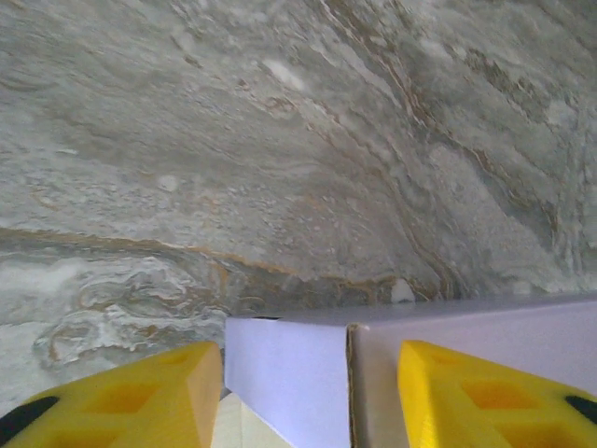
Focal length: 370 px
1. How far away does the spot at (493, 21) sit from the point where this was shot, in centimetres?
I'd estimate 36.9 cm.
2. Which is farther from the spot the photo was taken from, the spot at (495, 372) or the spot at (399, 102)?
That's the spot at (399, 102).
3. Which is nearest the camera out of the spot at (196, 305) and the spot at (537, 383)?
Should be the spot at (537, 383).
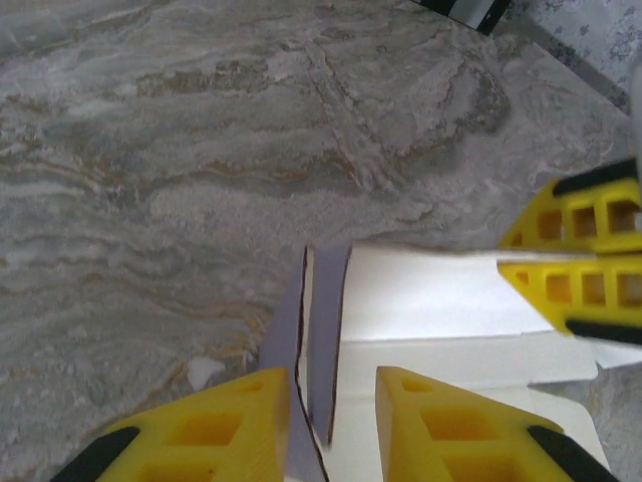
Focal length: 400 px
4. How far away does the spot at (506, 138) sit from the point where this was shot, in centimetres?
I'd estimate 41.8 cm.
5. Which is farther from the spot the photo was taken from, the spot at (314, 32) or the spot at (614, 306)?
That's the spot at (314, 32).
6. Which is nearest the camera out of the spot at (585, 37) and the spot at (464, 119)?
Should be the spot at (464, 119).
